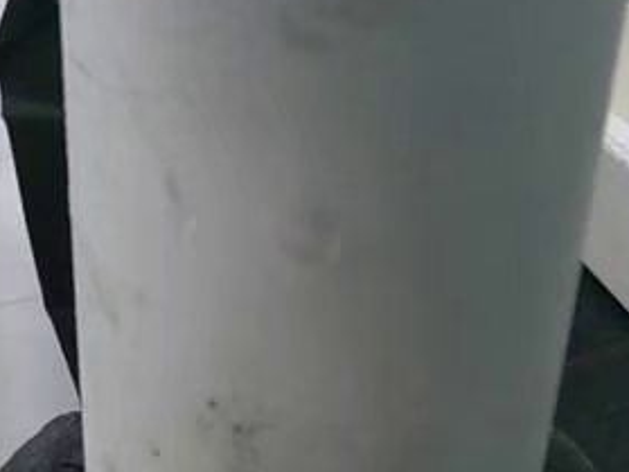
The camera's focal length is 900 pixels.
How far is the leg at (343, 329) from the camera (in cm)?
5.9
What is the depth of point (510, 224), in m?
0.056
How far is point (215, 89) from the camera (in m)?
0.054
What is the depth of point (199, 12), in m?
0.053
